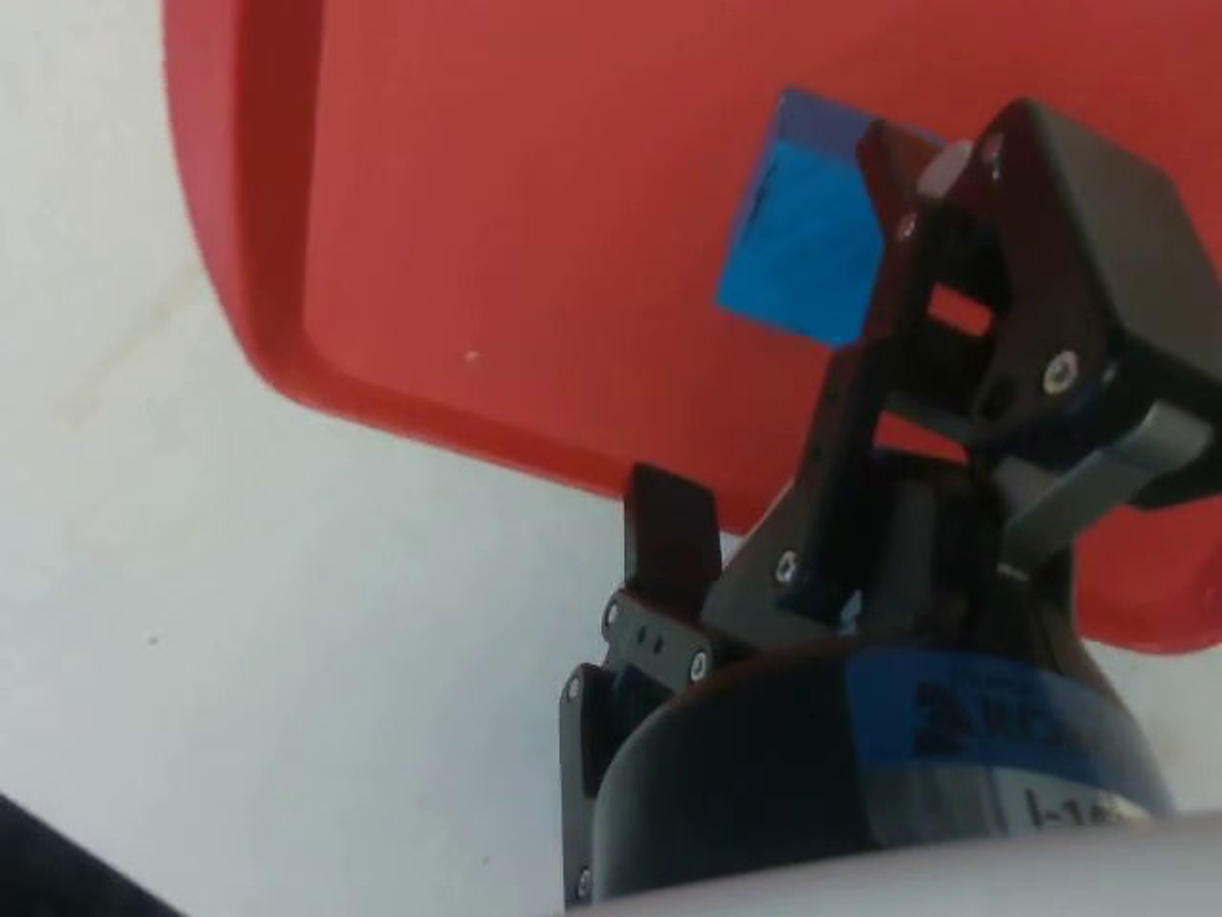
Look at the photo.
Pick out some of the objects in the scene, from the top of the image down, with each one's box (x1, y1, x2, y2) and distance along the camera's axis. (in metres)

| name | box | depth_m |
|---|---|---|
| red plastic tray | [164, 0, 1222, 651] | 0.373 |
| blue cube | [718, 90, 884, 346] | 0.302 |

